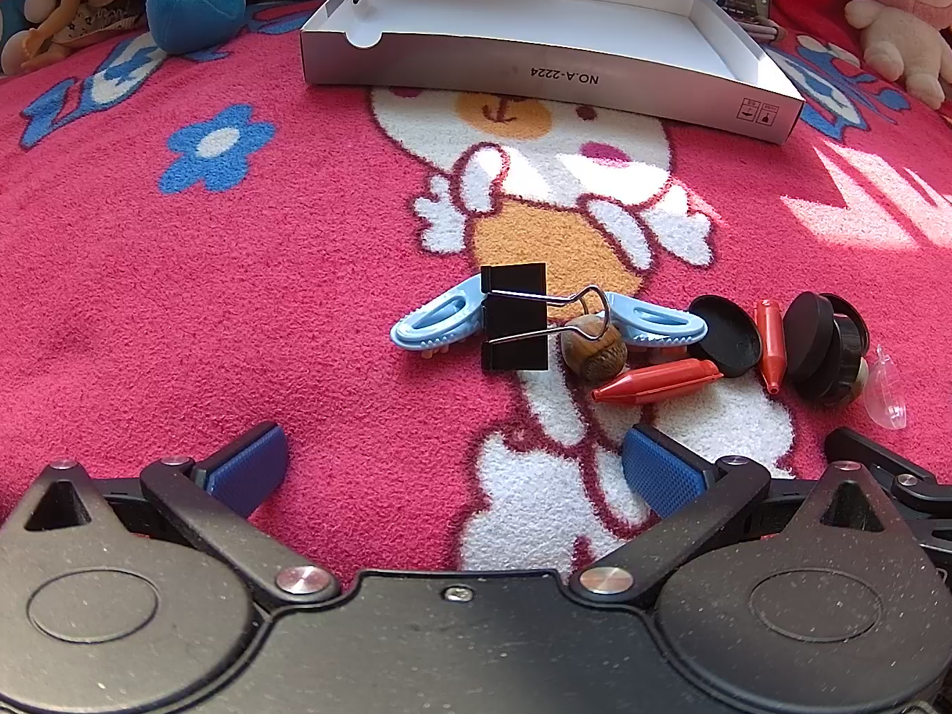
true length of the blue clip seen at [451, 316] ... 3 cm
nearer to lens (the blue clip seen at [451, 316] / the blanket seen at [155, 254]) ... the blue clip
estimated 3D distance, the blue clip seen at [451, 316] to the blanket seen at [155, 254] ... 13 cm
